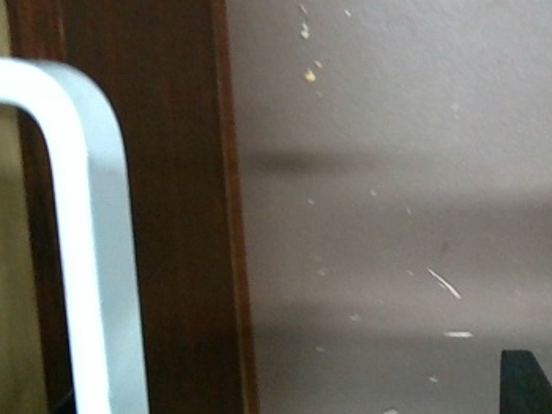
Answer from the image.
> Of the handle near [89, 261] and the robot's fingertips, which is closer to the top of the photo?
the handle near [89, 261]
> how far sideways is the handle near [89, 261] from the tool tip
left 1.6 in
